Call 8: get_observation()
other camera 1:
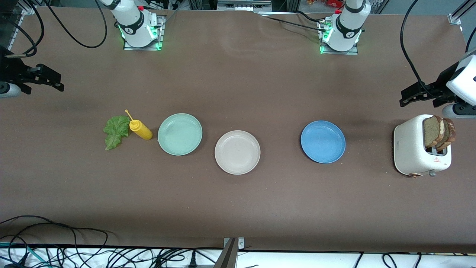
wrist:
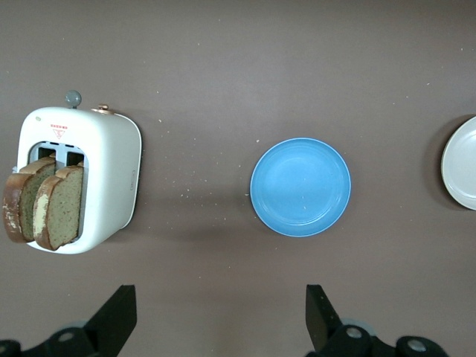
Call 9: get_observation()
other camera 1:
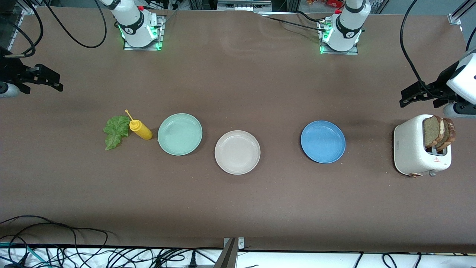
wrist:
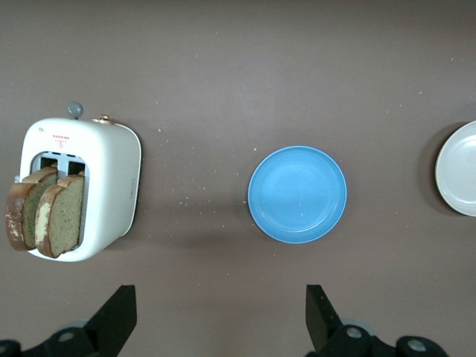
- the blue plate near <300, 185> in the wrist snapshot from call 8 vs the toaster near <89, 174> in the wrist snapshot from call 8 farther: the blue plate
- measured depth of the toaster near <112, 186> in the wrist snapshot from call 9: 46.1 centimeters
